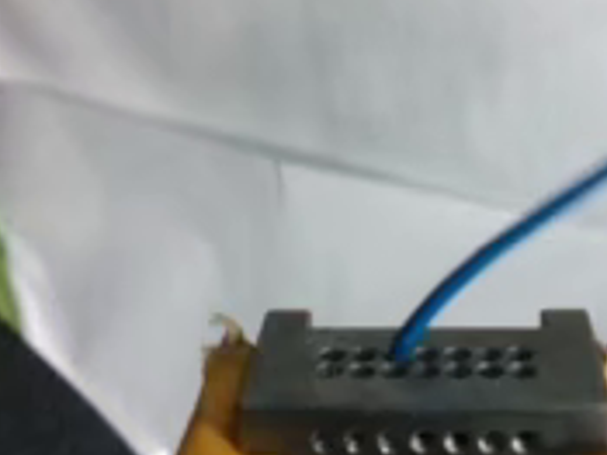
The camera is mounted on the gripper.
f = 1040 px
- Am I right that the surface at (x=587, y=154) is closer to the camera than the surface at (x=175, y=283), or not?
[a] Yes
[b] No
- [a] Yes
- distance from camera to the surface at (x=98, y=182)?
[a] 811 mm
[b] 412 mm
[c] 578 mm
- [c] 578 mm
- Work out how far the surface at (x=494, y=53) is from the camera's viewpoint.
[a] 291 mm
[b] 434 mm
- [b] 434 mm
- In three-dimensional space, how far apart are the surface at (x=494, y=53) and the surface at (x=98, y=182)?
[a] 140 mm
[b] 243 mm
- [b] 243 mm
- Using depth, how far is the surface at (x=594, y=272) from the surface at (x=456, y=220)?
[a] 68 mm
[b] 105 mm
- [a] 68 mm
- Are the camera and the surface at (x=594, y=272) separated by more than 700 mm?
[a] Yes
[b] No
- [b] No
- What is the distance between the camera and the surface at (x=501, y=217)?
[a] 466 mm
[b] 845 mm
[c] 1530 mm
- [a] 466 mm
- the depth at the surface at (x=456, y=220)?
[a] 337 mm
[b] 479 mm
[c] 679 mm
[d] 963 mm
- [b] 479 mm
